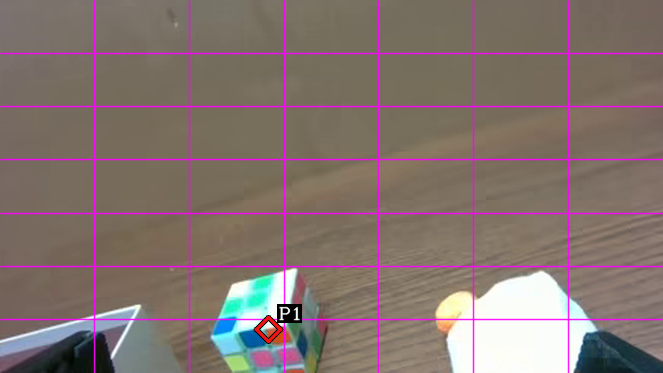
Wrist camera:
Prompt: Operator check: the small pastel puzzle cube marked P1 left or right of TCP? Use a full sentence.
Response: To reach the small pastel puzzle cube marked P1, the hand has to go left.

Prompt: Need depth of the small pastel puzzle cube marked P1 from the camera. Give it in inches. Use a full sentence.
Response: Relative to the camera, the small pastel puzzle cube marked P1 sits at a depth of 12.7 inches.

